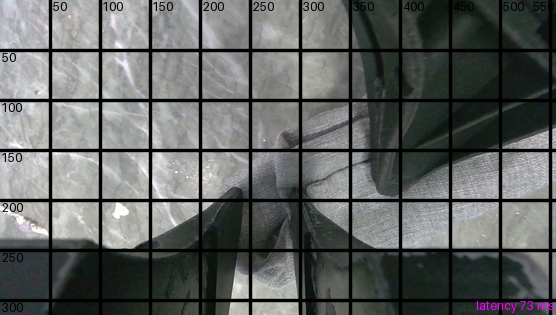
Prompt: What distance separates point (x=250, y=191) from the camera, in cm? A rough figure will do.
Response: 15 centimeters

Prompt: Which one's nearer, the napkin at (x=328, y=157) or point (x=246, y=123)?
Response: The napkin at (x=328, y=157)

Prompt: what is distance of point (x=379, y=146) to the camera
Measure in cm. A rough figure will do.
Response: 12 centimeters

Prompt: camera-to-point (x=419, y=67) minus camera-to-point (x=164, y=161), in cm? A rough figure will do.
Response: -11 centimeters

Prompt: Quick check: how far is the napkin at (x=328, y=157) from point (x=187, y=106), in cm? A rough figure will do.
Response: 9 centimeters

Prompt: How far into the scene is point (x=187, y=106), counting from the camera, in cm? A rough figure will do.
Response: 17 centimeters

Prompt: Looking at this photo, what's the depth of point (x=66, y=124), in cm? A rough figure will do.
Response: 18 centimeters

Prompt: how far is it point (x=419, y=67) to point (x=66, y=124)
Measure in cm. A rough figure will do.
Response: 21 centimeters

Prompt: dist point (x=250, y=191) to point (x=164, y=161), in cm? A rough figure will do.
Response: 7 centimeters

